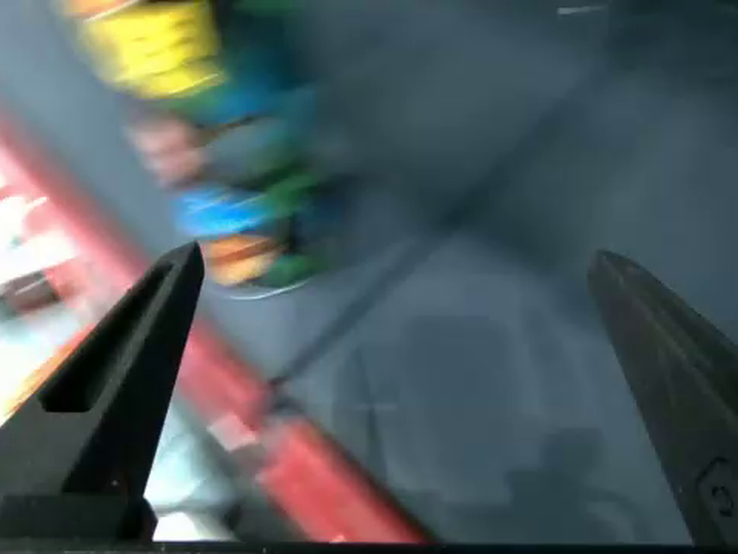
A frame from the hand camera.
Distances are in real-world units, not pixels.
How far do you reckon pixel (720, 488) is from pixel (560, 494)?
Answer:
Roughly 134 millimeters.
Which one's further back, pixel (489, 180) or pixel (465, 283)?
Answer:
Pixel (489, 180).
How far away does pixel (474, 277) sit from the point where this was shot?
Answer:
Roughly 257 millimeters.
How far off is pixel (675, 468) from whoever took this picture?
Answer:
Roughly 90 millimeters.
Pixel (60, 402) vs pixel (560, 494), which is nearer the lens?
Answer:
Pixel (60, 402).
